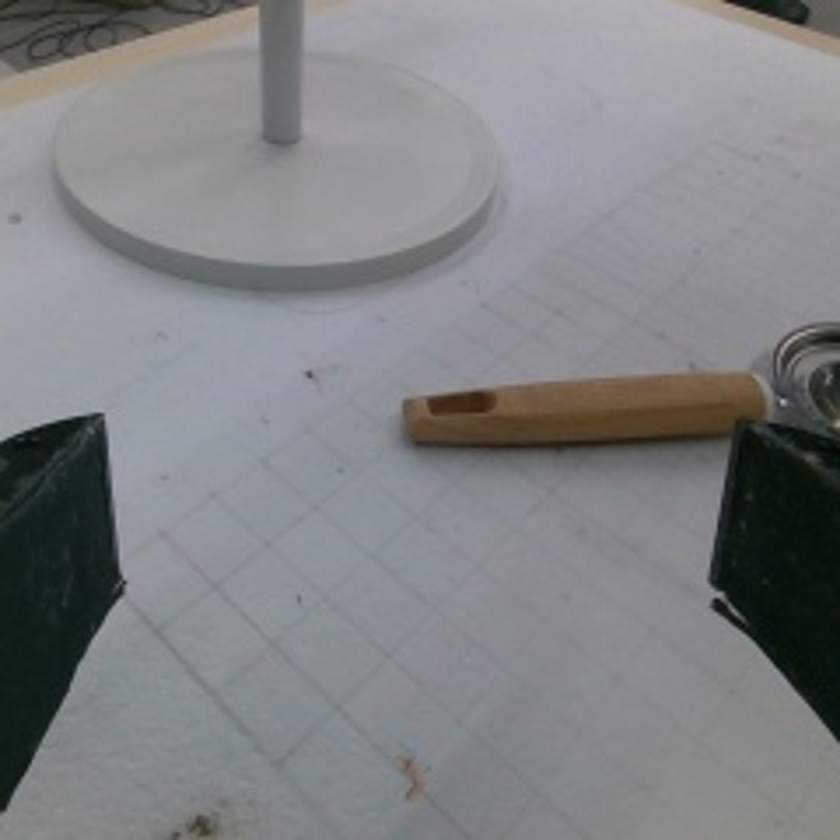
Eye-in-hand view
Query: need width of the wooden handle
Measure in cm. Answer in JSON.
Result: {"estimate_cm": 1.8}
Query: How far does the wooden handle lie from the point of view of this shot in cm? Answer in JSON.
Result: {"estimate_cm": 24.7}
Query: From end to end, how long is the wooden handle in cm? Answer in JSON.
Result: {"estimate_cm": 12.1}
